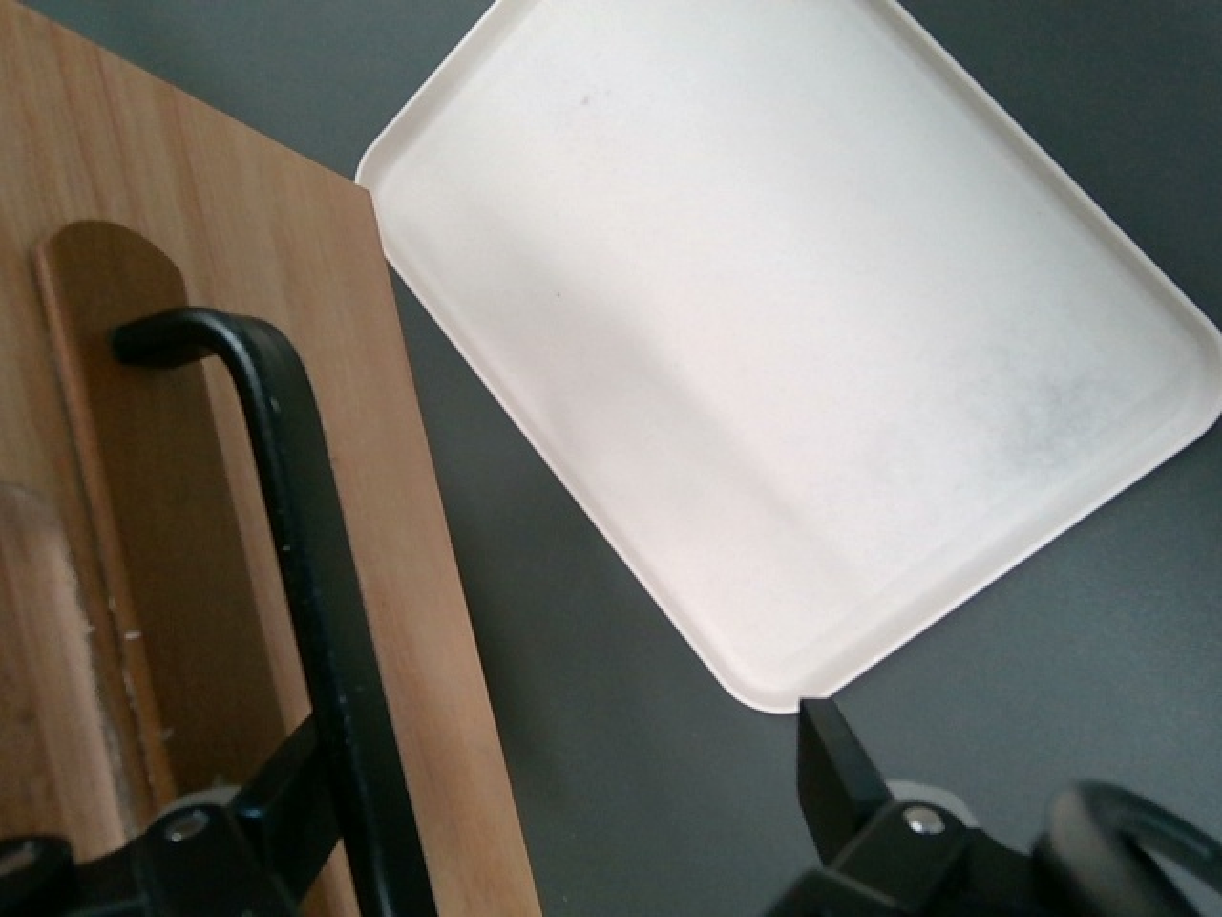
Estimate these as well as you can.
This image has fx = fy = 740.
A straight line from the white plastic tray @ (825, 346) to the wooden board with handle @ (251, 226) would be 26 cm long.
